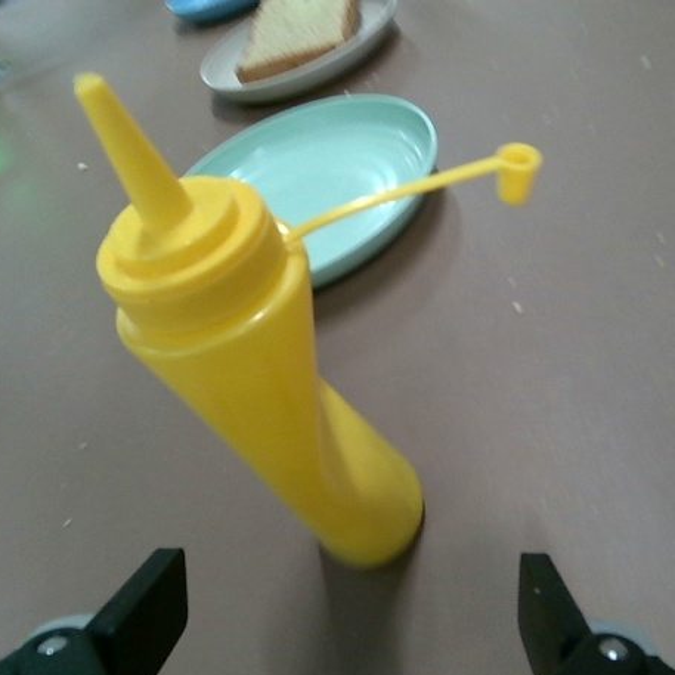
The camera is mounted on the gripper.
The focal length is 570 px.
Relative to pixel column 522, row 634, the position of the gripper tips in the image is higher.
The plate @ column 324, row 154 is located 32.7 cm from the end effector's fingertips.
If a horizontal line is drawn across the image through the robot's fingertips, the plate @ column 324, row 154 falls above it.
